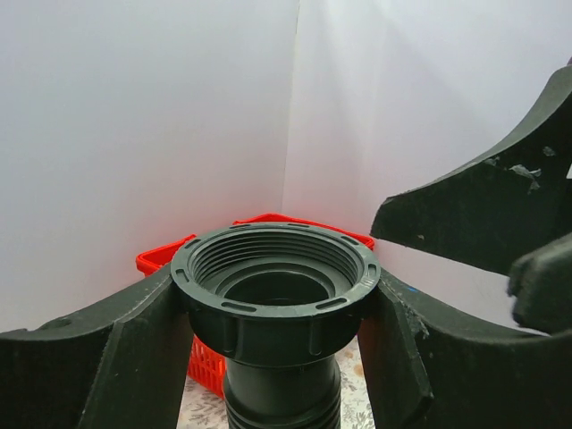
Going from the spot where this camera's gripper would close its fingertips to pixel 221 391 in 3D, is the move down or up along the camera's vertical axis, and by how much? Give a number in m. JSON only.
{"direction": "down", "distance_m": 0.297}

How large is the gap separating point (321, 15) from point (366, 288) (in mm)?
890

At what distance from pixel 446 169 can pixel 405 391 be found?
2.372ft

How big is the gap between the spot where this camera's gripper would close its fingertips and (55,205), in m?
0.572

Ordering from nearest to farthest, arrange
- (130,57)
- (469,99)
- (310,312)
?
(310,312) < (130,57) < (469,99)

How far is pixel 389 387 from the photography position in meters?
0.095

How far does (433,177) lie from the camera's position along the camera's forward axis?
739mm

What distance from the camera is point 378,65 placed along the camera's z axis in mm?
770

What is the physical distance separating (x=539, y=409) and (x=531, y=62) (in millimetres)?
747

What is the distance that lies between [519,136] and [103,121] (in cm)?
62.4

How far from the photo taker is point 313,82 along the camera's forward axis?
0.884m

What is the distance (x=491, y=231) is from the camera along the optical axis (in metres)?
0.149

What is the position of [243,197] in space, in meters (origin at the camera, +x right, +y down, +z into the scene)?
(-0.091, -0.053, 0.907)

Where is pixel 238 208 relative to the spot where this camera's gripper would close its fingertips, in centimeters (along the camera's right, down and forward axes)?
(-10.3, -4.1, 75.5)

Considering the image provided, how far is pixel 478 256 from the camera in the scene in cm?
15.0

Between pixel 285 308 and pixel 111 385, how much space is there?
4.2cm

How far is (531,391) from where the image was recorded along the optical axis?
4.7 centimetres

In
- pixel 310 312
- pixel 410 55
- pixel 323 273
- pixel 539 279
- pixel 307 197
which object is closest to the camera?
pixel 539 279

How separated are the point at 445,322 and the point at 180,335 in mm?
82

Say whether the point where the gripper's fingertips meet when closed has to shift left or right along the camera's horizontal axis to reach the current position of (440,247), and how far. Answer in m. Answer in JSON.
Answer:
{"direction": "right", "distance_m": 0.070}

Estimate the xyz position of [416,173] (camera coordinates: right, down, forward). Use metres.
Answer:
(0.300, -0.095, 0.760)

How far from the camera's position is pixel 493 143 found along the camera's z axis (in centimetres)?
65.5

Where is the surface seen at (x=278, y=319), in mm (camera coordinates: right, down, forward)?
(0, 25, 87)

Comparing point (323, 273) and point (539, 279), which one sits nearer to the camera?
point (539, 279)

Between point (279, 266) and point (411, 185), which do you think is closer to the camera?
point (279, 266)

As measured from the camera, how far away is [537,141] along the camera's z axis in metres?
0.145

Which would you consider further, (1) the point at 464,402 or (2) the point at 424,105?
(2) the point at 424,105
